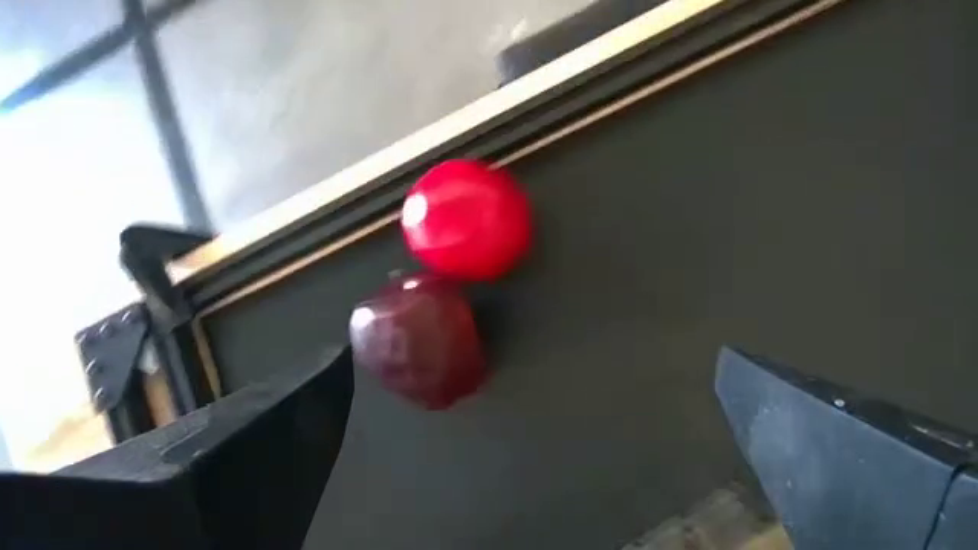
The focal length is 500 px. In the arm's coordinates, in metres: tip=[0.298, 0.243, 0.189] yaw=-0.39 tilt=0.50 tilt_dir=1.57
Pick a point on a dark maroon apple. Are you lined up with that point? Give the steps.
Dark maroon apple: at (413, 326)
Going straight down, the gripper lands at: (577, 347)
Gap right in the picture ≈ -0.081 m
Gap up in the picture ≈ 0.012 m
Picture right, in the arm's axes = (cos(yaw), sin(yaw)) = (cos(-0.39), sin(-0.39)) = (0.925, -0.380)
Picture up, in the arm's axes = (-sin(yaw), cos(yaw)) = (0.380, 0.925)
Move = gap right * picture right + gap up * picture up = -0.081 * (0.925, -0.380) + 0.012 * (0.380, 0.925) = (-0.070, 0.042) m
New position = tip + move = (0.298, 0.243) + (-0.070, 0.042) = (0.228, 0.285) m
Length of the move = sqrt((-0.070)^2 + 0.042^2) = 0.082 m
Lined up (within 0.02 m)? 0.082 >= 0.02, so no
